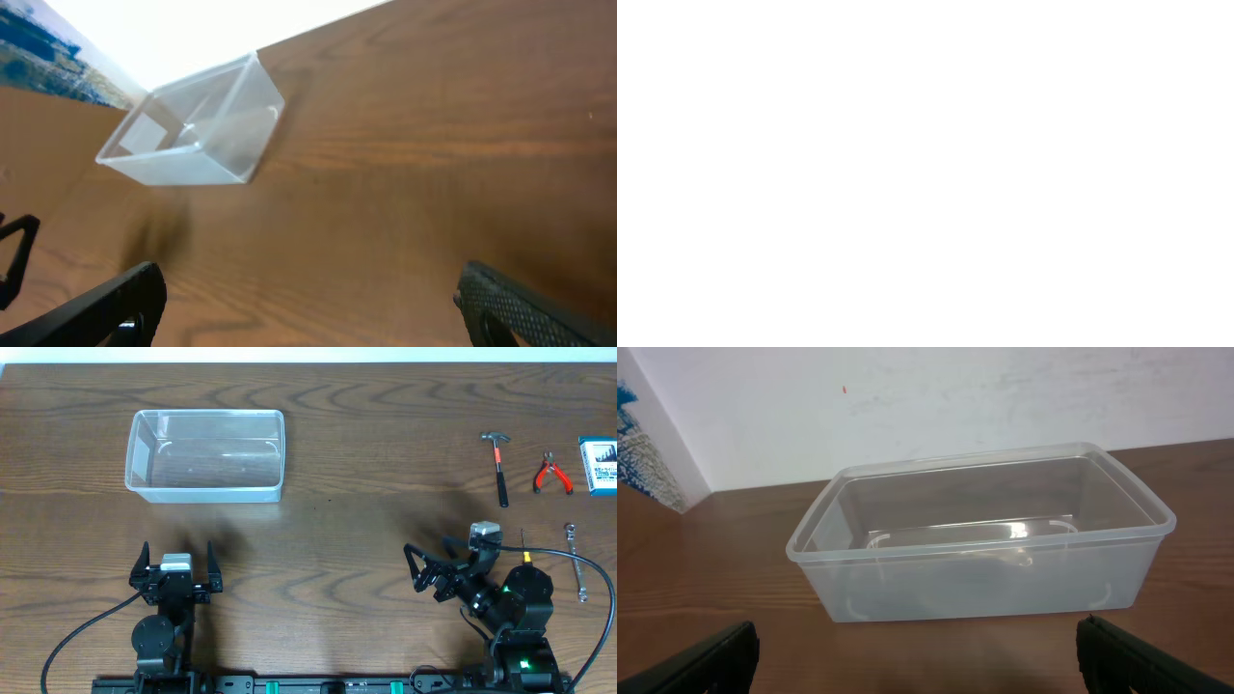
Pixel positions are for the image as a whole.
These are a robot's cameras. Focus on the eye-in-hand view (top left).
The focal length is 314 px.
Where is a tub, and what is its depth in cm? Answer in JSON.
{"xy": [183, 164], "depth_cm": 42.6}
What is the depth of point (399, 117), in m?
0.358
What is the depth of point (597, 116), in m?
0.247
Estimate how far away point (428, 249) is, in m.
0.256
